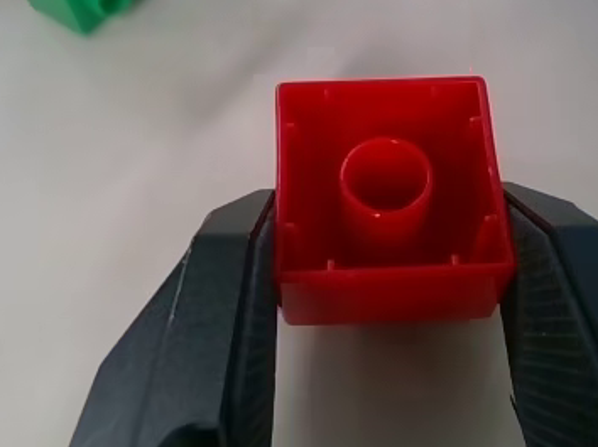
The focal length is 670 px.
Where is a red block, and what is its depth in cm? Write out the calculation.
Location: (389, 196)
Opposite edges: (387, 79), (396, 319)
Apparent size = sqrt((396 - 387)^2 + (319 - 79)^2) = 240 px
Physical size ≈ 3.2 cm
Distance = focal length * physical size / apparent size = 670 * 3.2 / 240 = 8.9 cm
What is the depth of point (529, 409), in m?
0.077
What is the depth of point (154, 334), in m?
0.066
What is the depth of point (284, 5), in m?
0.151
